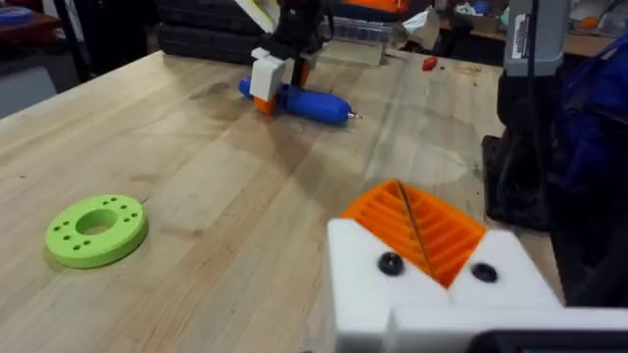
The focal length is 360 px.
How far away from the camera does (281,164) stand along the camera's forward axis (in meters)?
0.494

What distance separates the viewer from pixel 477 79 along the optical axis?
31.43 inches

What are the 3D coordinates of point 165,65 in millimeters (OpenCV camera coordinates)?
(-307, -242, 752)

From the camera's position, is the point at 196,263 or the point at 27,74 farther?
the point at 27,74

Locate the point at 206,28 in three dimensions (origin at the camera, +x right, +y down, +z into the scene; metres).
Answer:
(-0.221, -0.320, 0.755)

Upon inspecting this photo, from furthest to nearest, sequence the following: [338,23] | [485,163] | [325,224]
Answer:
[338,23] > [485,163] > [325,224]

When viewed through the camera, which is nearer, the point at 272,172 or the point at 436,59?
the point at 272,172

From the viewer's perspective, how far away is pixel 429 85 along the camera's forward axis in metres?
0.754

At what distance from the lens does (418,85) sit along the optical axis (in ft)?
2.459

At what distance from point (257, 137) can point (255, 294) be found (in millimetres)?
277

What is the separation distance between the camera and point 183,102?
62.1 centimetres

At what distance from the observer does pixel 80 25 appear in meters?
2.094

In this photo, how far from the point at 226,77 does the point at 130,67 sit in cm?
20.5

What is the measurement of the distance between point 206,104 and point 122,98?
147mm

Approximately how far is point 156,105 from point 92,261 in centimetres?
34.9

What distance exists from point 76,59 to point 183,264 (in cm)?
228.1

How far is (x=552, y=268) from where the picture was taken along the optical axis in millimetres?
375

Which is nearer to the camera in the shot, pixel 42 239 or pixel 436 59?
pixel 42 239

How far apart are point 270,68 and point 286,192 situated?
204 mm

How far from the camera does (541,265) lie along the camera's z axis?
14.85 inches

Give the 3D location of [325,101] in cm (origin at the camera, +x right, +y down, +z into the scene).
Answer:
(2.2, -12.4, 56.2)

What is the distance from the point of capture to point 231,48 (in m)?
0.755

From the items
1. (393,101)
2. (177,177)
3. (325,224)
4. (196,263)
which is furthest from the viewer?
(393,101)
